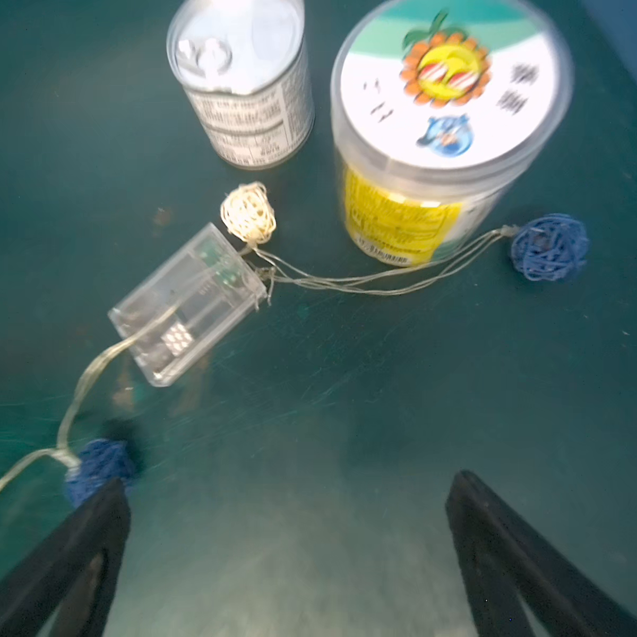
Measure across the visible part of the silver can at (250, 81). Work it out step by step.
True size ~ 6.9 cm
Edges: (183, 88), (308, 76)
Size in pixels = sqrt((308 - 183)**2 + (88 - 76)**2) = 126 px
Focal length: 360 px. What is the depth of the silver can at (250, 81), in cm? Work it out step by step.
Distance = focal length * true size / size in pixels = 360 * 6.9 / 126 = 19.7 cm
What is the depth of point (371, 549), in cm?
17.5
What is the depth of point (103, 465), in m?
0.19
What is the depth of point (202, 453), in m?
0.20
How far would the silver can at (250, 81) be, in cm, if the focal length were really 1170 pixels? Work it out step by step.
Distance = focal length * true size / size in pixels = 1170 * 6.9 / 126 = 64.1 cm
